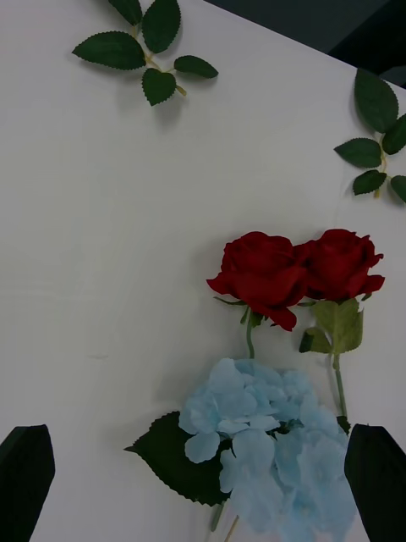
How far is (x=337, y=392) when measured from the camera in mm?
382

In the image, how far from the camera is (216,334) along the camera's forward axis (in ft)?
1.096

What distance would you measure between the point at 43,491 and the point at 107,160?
25.6 centimetres

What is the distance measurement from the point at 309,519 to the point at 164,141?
1.104 feet

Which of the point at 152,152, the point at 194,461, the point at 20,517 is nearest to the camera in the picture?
the point at 20,517

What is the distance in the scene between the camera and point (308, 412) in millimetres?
308

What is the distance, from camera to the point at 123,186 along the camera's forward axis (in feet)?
0.980

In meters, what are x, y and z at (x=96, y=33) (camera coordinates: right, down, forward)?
(-0.091, -0.205, 0.283)

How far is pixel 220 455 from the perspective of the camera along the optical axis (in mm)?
289

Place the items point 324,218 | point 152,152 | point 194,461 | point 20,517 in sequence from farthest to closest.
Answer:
point 324,218
point 152,152
point 194,461
point 20,517

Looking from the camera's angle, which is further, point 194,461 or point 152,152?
point 152,152

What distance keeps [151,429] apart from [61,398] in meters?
0.086

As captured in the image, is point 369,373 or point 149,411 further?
point 369,373

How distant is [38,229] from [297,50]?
31.0 cm

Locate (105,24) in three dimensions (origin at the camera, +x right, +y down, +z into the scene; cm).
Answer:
(-8.3, -21.4, 28.4)

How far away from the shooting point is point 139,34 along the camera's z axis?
0.954ft

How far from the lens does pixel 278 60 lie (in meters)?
0.333

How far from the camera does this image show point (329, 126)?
355 millimetres

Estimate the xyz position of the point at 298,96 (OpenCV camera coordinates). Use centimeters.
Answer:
(10.1, -18.2, 34.2)

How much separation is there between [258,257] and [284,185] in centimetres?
10.9

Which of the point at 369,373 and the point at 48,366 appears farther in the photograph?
the point at 369,373

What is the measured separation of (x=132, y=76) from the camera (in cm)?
29.4

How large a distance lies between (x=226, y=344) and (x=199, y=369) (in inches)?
1.46
